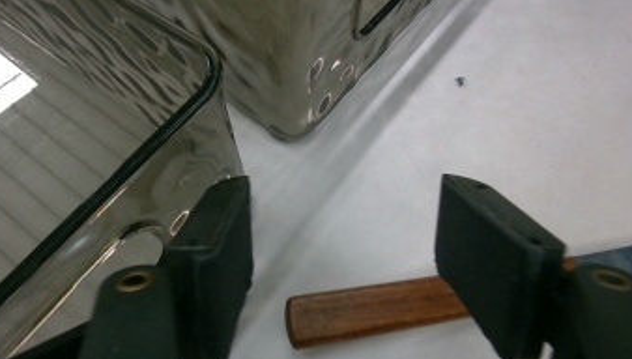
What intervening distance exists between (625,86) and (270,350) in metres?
0.188

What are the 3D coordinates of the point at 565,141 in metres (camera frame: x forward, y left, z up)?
(0.169, -0.104, 0.016)

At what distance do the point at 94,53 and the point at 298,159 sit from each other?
81mm

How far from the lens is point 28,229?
14.6cm

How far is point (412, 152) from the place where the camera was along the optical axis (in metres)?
0.165

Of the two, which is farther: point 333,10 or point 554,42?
point 554,42

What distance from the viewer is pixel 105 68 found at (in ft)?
0.470

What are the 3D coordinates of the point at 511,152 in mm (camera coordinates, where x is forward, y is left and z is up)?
(166, -80, 11)

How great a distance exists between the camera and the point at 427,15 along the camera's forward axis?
7.73 inches

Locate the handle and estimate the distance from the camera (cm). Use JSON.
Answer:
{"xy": [365, 313], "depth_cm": 12.9}

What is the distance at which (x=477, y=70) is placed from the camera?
0.602 ft

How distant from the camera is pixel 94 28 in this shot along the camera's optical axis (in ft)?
0.393

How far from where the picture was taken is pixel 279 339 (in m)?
0.134

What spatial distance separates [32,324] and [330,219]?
0.098 meters

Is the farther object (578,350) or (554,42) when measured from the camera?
(554,42)

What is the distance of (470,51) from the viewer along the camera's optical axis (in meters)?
0.188

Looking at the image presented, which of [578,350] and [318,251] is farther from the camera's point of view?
[318,251]

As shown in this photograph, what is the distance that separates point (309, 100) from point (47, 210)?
0.105 meters
